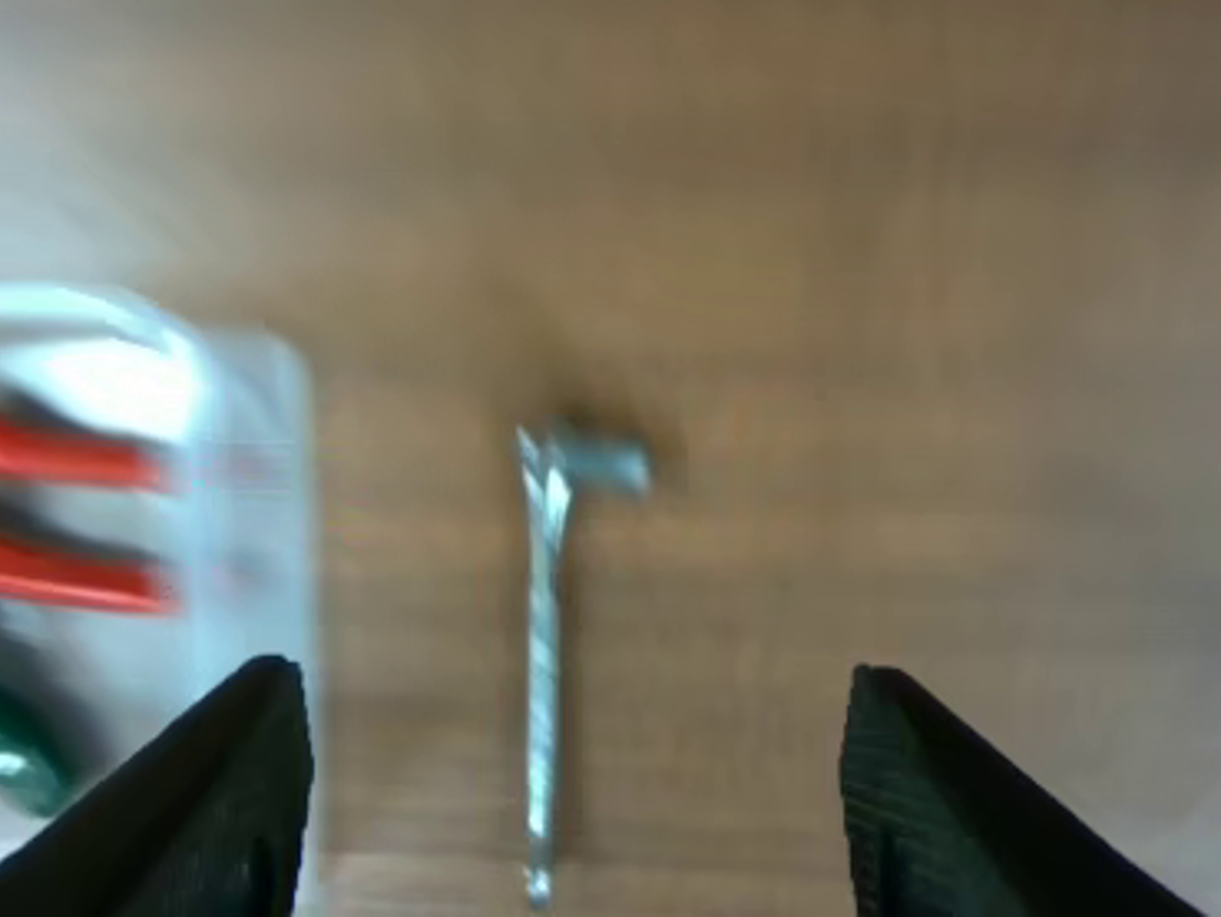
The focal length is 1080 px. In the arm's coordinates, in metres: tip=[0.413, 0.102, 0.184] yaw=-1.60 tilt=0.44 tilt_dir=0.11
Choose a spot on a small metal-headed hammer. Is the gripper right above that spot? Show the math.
Small metal-headed hammer: pixel (570, 458)
Where the gripper would land: (622, 453)
Offset right in the image ~ -0.014 m
Offset up in the image ~ -0.001 m
Image right, in the arm's axes = (cos(yaw), sin(yaw)) = (cos(-1.60), sin(-1.60)) = (-0.029, -1.000)
Image up, in the arm's axes = (-sin(yaw), cos(yaw)) = (1.000, -0.029)
Move = offset right * image right + offset up * image up = -0.014 * (-0.029, -1.000) + (-0.001) * (1.000, -0.029) = (-0.001, 0.014) m
Target = tip + move = (0.413, 0.102) + (-0.001, 0.014) = (0.412, 0.116) m
Distance to move = sqrt((-0.001)**2 + 0.014**2) = 0.014 m
Lined up (within 0.02 m)? 0.014 < 0.02, so yes
